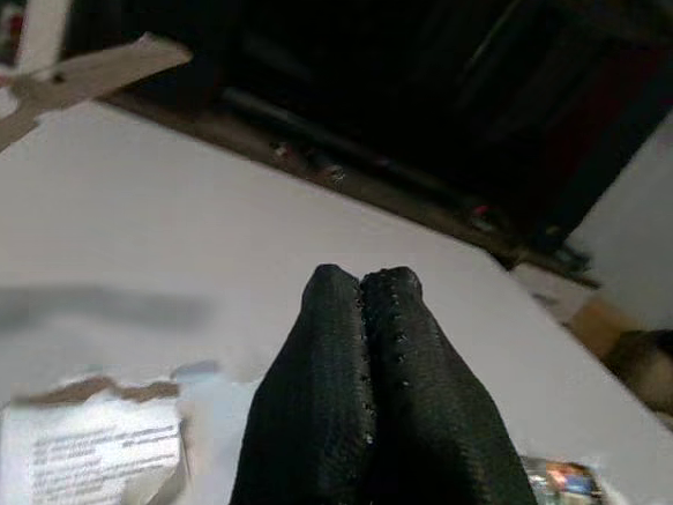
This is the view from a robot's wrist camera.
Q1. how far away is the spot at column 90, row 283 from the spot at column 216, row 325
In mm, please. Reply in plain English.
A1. Estimated: 89 millimetres.

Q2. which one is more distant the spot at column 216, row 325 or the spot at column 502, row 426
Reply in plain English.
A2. The spot at column 216, row 325 is further away.

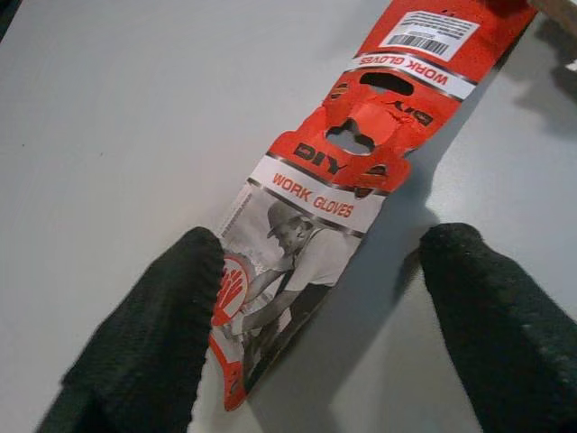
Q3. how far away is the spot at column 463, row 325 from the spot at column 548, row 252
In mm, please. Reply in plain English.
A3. Estimated: 28 millimetres.

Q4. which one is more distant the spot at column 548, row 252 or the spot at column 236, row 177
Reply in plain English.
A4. The spot at column 236, row 177 is further away.

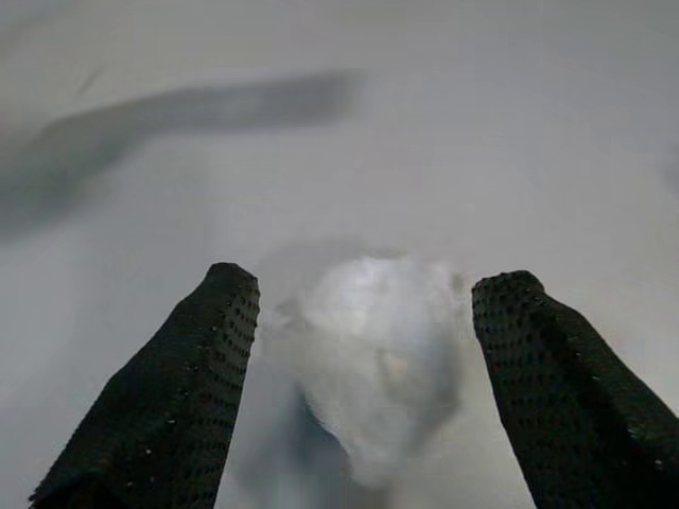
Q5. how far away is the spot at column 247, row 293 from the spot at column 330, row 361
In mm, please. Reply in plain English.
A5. Estimated: 35 millimetres.

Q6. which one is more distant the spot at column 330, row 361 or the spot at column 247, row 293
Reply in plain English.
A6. The spot at column 330, row 361 is further away.

